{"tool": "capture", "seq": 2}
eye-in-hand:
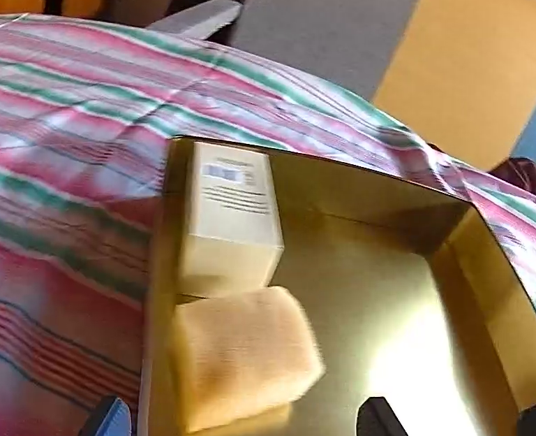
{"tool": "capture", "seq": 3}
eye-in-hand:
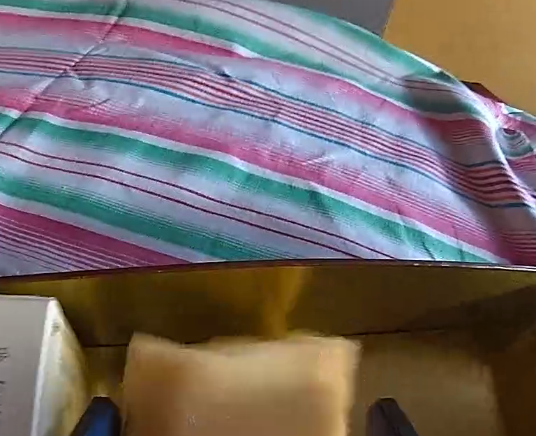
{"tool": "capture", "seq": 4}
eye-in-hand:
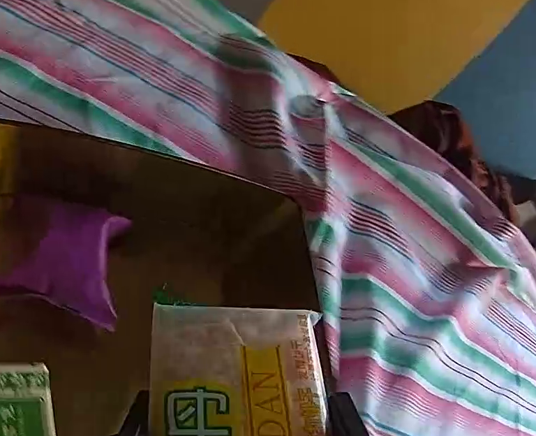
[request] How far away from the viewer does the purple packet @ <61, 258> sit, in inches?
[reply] Around 6.2 in.
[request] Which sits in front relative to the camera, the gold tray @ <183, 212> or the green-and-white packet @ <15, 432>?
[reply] The green-and-white packet.
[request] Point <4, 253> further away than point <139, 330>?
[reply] No.
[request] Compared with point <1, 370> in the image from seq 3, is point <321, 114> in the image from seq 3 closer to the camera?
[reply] No.
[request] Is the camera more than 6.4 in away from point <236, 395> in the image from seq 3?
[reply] No.
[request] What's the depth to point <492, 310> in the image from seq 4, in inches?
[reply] Around 16.0 in.
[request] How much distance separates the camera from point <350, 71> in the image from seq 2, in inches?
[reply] Around 37.4 in.
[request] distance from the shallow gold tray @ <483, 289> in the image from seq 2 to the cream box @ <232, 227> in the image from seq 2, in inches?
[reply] Around 8.9 in.
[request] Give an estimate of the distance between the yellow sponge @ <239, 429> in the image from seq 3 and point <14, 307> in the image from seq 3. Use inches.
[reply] Around 2.8 in.
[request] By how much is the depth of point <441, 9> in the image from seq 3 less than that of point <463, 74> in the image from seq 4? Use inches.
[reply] 5.1 in.
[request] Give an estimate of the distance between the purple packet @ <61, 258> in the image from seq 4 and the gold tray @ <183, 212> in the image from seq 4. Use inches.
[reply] Around 2.9 in.
